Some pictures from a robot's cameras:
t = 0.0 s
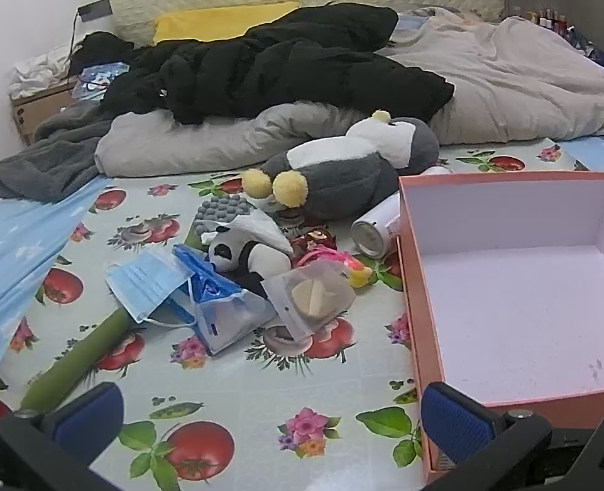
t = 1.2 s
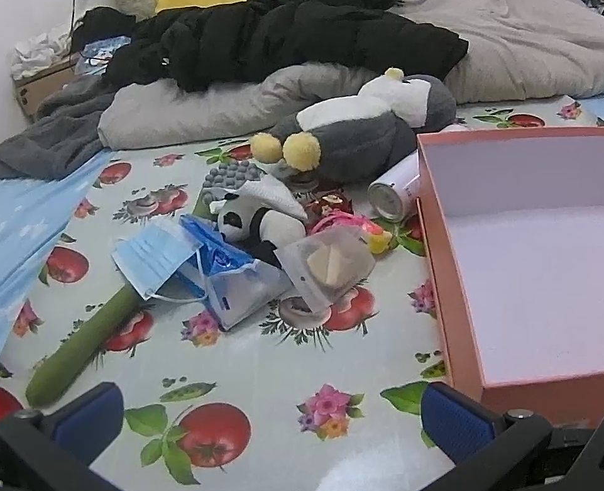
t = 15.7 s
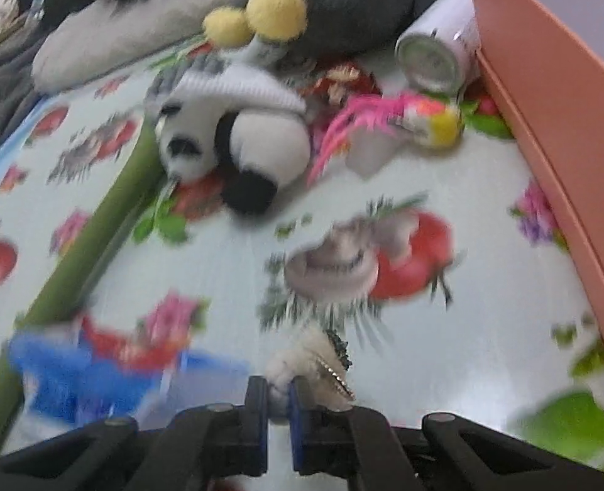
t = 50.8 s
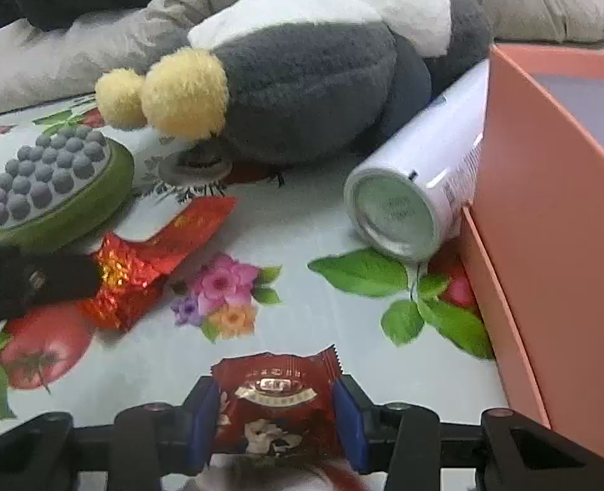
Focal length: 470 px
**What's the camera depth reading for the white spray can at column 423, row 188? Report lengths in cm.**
21.8 cm.

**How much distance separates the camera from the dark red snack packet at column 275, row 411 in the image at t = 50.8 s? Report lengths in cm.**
14.0 cm.

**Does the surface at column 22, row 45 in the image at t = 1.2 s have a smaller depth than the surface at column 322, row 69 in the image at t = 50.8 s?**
No.

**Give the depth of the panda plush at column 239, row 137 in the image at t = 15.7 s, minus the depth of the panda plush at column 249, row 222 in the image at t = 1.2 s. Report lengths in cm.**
-24.0 cm.

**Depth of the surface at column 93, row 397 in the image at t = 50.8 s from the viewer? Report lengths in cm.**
20.2 cm.

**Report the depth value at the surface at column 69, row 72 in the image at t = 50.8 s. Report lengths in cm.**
45.1 cm.

